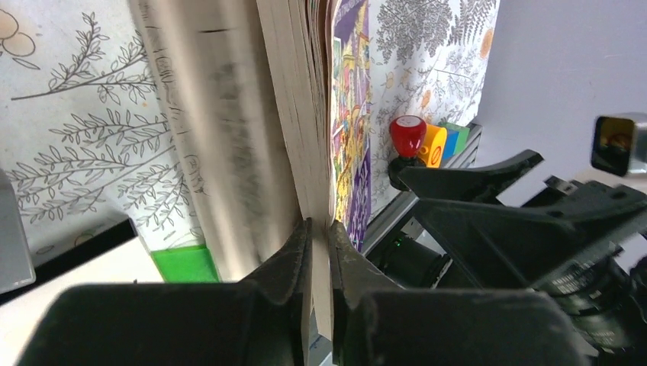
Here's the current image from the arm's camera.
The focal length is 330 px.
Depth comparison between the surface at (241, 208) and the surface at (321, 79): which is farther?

the surface at (241, 208)

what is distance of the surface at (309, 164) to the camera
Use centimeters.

around 11.9 cm

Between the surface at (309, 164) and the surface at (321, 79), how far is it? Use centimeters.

around 3.0 cm

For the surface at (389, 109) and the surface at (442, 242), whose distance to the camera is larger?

the surface at (389, 109)

